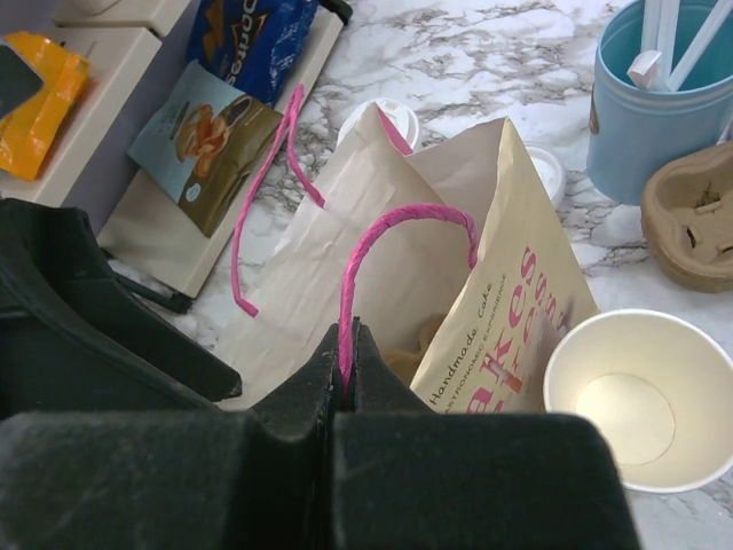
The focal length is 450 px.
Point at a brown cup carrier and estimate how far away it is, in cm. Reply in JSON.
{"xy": [688, 195], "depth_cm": 37.4}
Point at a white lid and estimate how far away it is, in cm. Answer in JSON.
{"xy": [551, 171], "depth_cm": 46.3}
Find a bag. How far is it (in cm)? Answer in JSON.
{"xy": [304, 295], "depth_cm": 25.6}
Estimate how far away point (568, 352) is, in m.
0.251
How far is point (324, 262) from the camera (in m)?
0.256
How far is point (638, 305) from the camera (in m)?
0.412
